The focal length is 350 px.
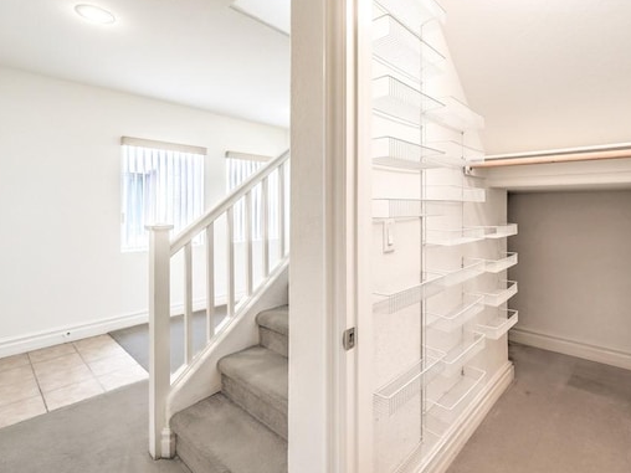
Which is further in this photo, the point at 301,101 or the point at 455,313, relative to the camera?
the point at 455,313

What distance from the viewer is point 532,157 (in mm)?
1892

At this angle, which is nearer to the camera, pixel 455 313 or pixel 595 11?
pixel 595 11

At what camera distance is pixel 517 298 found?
309cm

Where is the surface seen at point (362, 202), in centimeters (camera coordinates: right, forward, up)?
(14, 100, 10)

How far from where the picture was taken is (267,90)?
350 cm

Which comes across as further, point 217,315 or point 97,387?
point 217,315

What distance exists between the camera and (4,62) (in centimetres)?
290

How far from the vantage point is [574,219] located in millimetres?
2775

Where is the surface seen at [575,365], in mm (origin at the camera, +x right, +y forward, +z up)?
(2005, 2640, -992)

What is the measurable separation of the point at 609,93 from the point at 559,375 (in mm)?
1974

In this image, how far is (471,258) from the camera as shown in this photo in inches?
78.5

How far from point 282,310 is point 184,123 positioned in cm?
286

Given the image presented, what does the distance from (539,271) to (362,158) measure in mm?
2728

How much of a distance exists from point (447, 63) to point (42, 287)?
367 cm

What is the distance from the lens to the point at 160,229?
1.71m

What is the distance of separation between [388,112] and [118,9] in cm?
192

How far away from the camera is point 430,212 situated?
157 centimetres

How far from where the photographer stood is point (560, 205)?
2.83 metres

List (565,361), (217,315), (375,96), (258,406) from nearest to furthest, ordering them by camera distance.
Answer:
1. (375,96)
2. (258,406)
3. (565,361)
4. (217,315)

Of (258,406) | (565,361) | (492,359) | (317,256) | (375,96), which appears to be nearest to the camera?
(317,256)

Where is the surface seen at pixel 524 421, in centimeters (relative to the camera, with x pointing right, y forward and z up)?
(121, 199, -106)

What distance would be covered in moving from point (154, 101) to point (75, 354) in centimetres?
258
